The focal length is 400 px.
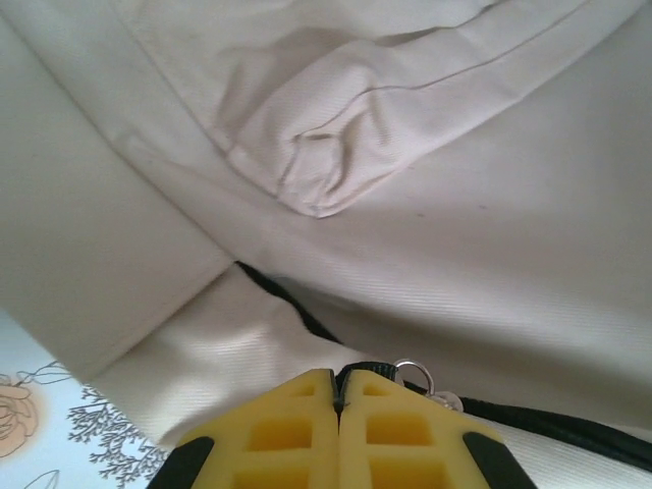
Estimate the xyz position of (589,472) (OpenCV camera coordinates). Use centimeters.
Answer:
(5.7, 5.0, 8.6)

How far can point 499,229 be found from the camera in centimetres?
15.6

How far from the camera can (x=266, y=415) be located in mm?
70

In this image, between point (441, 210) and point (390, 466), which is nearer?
point (390, 466)

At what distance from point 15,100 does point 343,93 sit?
0.110m

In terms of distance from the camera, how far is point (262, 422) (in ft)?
0.230

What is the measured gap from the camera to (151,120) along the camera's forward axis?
143mm

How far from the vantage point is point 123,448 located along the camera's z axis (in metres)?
0.146

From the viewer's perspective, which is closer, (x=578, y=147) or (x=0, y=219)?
(x=0, y=219)

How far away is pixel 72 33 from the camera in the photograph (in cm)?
13.7

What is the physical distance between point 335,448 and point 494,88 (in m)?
0.151

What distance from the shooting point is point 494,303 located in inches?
5.51

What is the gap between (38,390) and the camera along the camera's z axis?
138mm

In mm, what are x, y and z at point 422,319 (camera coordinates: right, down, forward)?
(31, 25, 134)

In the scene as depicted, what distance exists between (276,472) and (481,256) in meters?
0.114

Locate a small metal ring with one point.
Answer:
(414, 372)

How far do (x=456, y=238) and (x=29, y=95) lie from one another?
6.21 inches

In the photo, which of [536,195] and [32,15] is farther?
[536,195]
